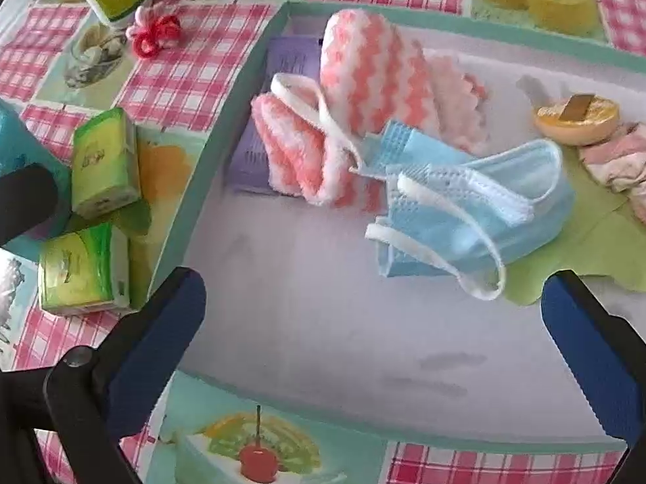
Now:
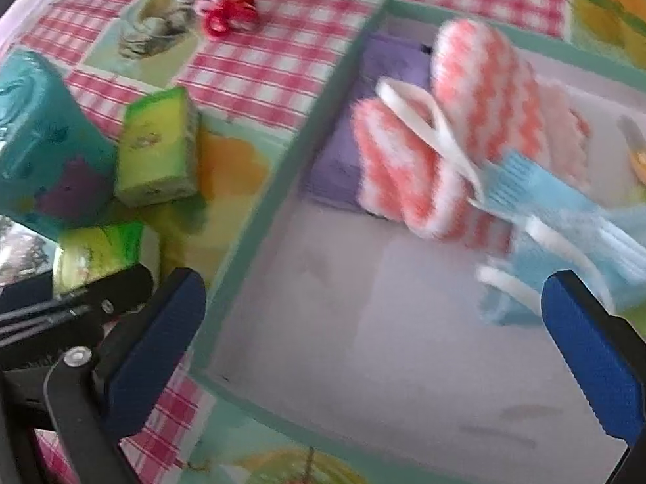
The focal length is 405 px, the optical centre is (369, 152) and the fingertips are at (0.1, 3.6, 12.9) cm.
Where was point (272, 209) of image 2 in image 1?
[198, 202]
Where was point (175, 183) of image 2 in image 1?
[120, 191]
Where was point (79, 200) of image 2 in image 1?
[44, 219]
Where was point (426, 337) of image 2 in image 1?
[342, 298]
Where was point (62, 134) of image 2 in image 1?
[20, 161]
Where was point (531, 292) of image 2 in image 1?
[412, 242]
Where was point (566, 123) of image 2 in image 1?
[460, 89]
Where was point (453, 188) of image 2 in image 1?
[338, 159]
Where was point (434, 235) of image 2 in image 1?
[327, 202]
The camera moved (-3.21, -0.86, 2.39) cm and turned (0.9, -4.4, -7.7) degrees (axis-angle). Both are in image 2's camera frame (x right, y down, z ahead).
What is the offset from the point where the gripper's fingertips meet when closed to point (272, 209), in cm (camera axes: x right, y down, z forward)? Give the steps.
In image 1: (198, 202)
Lens distortion: too large to triangulate
Depth ≈ 17.7 cm
Right of the camera ≈ -4.4 cm
Down from the camera ≈ 2.6 cm
Offset = (right, down, depth) - fingertips = (-4.4, 2.6, 17.7) - (0.1, 3.6, 12.9) = (-4.5, -1.0, 4.8) cm
Between the fingers? no
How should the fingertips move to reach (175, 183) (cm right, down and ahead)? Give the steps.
In image 1: (120, 191)
Lens distortion: too large to triangulate
Depth ≈ 19.2 cm
Right of the camera ≈ -10.1 cm
Down from the camera ≈ 1.6 cm
Offset = (right, down, depth) - fingertips = (-10.1, 1.6, 19.2) - (0.1, 3.6, 12.9) = (-10.2, -2.0, 6.3) cm
Between the fingers? no
